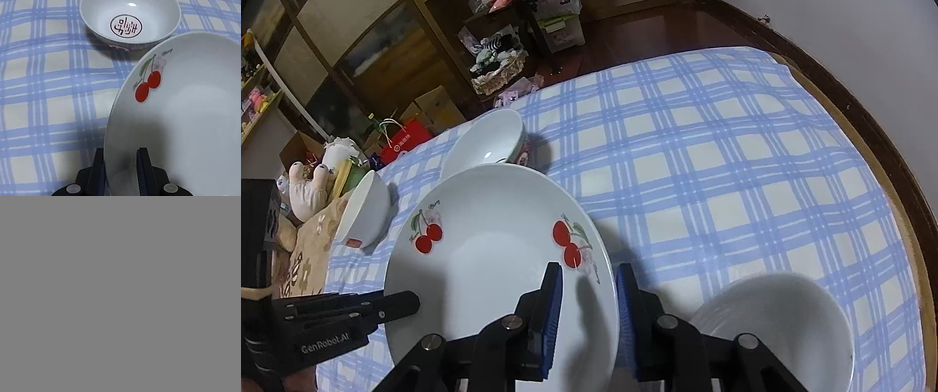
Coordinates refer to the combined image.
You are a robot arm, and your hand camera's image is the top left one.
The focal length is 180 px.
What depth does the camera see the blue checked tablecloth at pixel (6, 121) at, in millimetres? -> Its depth is about 170 mm.
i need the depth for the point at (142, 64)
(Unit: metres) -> Depth: 0.124 m.
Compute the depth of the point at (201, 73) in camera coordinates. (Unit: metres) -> I'd estimate 0.150 m.
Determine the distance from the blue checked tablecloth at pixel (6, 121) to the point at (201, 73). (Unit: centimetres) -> About 20.1 cm apart.
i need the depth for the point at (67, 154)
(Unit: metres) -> Around 0.169 m.
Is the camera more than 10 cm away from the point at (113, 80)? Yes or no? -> yes
